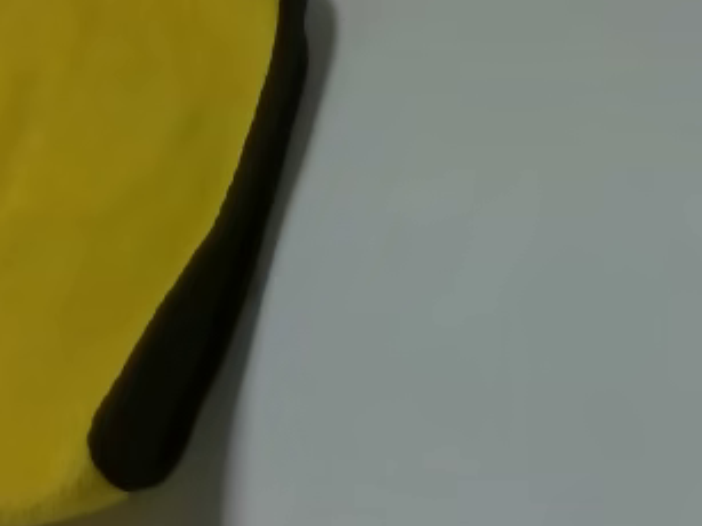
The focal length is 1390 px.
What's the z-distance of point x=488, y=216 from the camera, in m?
approx. 0.480 meters
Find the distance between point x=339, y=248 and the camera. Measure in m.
approx. 0.475 meters
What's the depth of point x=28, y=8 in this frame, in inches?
approx. 21.8 inches
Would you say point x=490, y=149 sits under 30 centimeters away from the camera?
no
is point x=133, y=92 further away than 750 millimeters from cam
no
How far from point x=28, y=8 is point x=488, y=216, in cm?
approx. 20.3 centimeters
